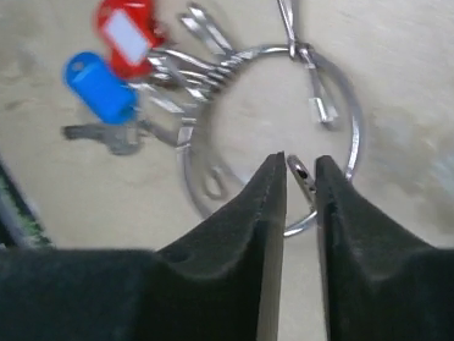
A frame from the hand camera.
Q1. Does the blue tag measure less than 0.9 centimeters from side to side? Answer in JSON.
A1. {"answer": false}

